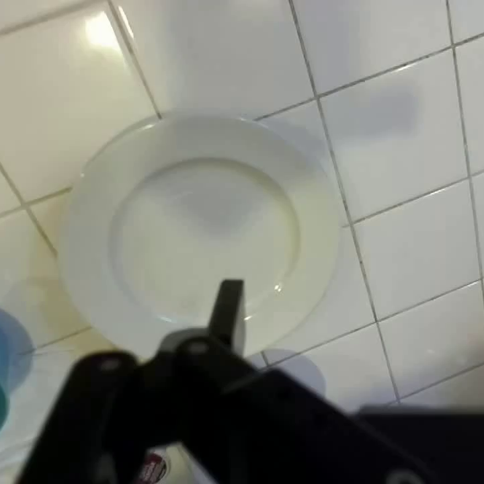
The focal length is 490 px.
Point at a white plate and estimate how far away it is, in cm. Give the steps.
Position in the image: (202, 209)
Endpoints: (61, 240), (337, 231)
Span in the image = √((337 - 61)² + (240 - 231)²) = 276 px
Real span ≈ 20.7 cm
Depth = focal length × real span / span in the image = 490 × 20.7 / 276 = 36.8 cm
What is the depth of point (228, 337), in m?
0.125
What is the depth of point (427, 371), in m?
0.517
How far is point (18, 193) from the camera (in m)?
0.343
